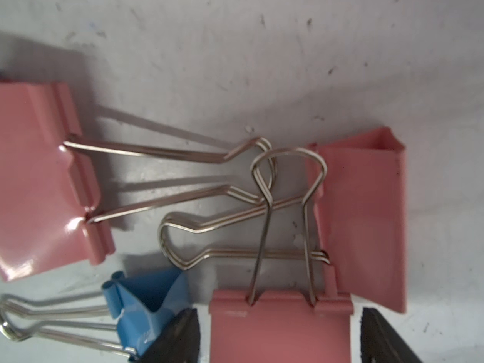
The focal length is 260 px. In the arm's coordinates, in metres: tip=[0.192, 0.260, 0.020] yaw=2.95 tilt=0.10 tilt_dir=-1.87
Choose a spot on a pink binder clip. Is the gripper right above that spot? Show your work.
Pink binder clip: pixel (280, 340)
Spot straight below the gripper: (282, 323)
Error right in the image ~ -0.001 m
Error up in the image ~ -0.004 m
Image right, in the arm's axes = (cos(yaw), sin(yaw)) = (cos(2.95), sin(2.95)) = (-0.982, 0.190)
Image up, in the arm's axes = (-sin(yaw), cos(yaw)) = (-0.190, -0.982)
Move = error right * image right + error up * image up = -0.001 * (-0.982, 0.190) + (-0.004) * (-0.190, -0.982) = (0.002, 0.004) m
New position = tip + move = (0.192, 0.260) + (0.002, 0.004) = (0.194, 0.264) m
Distance to move = sqrt(0.002**2 + 0.004**2) = 0.004 m
Lined up (within 0.02 m)? 0.004 < 0.02, so yes
